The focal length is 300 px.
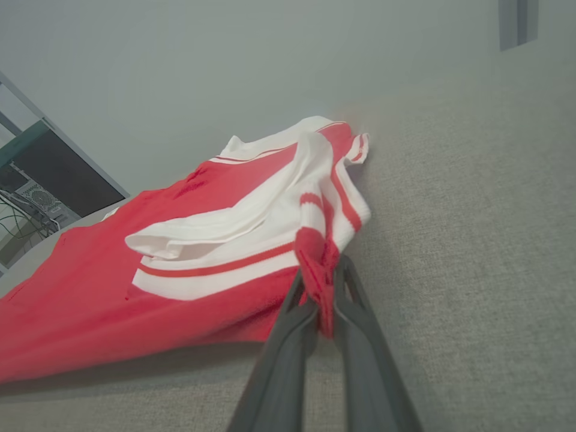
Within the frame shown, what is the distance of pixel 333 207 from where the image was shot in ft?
0.372

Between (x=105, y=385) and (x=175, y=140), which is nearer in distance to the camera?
(x=105, y=385)

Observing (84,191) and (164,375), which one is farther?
(84,191)

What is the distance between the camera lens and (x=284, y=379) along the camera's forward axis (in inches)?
2.37

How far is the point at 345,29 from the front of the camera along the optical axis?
1.623ft

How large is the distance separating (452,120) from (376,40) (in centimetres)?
37.2

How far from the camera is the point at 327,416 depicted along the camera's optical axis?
0.115 metres

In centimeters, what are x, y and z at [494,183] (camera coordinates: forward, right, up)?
(14.8, 11.2, 1.8)

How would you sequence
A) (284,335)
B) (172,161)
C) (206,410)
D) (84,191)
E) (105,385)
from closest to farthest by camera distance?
1. (284,335)
2. (206,410)
3. (105,385)
4. (172,161)
5. (84,191)

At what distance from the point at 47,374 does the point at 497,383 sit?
25.4cm

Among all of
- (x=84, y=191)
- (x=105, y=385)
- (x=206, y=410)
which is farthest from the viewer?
(x=84, y=191)

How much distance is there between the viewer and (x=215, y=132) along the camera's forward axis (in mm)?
677

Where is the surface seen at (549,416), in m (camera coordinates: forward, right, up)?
(0.082, 0.082, -0.063)

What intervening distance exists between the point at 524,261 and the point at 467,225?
3.1 centimetres

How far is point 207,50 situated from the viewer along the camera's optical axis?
1.827ft

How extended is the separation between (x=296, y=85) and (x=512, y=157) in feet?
1.598

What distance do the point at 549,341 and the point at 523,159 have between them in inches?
4.05

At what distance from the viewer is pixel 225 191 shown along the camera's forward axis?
26.7 cm

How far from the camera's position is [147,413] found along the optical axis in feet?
0.522

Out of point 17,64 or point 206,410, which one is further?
point 17,64

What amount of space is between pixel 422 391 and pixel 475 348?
0.085 ft

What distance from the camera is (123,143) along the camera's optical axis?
28.74 inches

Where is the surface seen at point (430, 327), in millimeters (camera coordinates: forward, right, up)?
(117, 59, -46)
